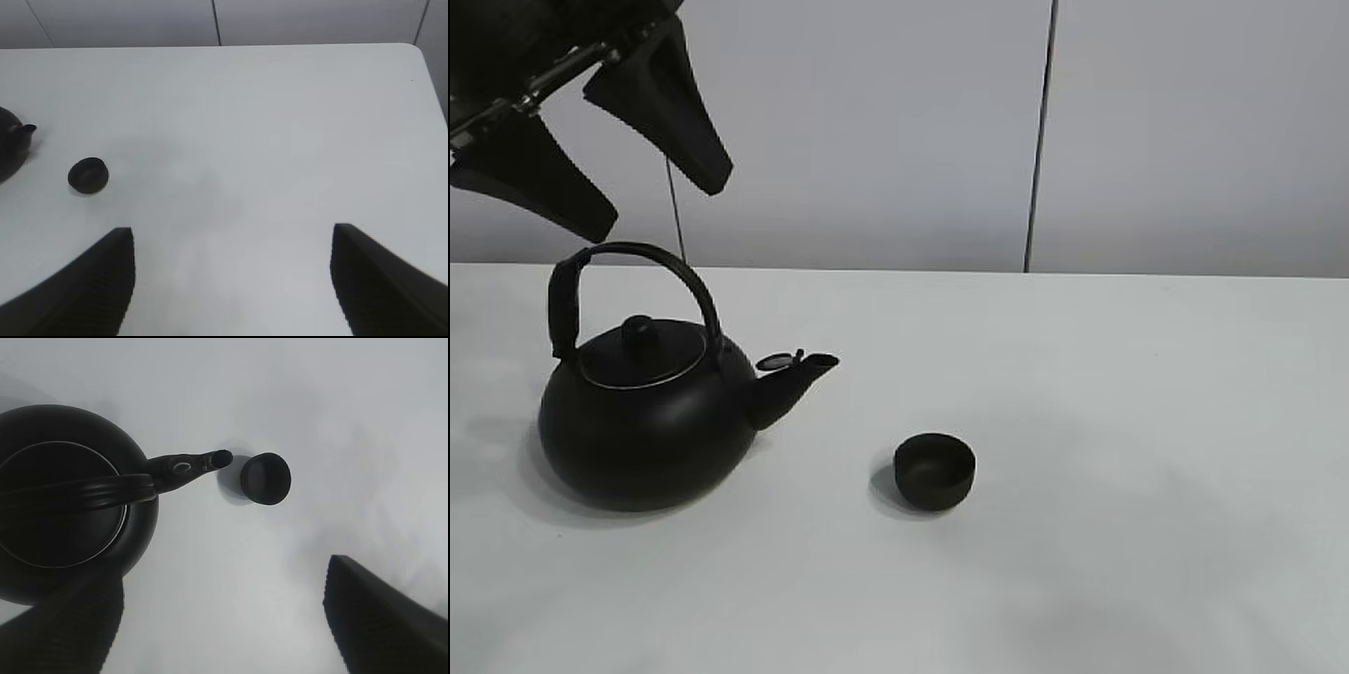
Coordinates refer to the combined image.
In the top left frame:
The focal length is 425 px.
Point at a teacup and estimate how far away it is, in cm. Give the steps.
Position in the image: (88, 175)
Edge pixels: (68, 175), (108, 175)
Span in the image = 108 - 68 = 40 px
Real span ~ 4.4 cm
Depth = focal length * real span / span in the image = 425 * 4.4 / 40 = 46.8 cm
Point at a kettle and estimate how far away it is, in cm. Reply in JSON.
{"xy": [11, 150], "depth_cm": 49.9}
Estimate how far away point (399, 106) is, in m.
0.572
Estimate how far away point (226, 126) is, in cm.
55.8
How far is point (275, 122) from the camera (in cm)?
55.9
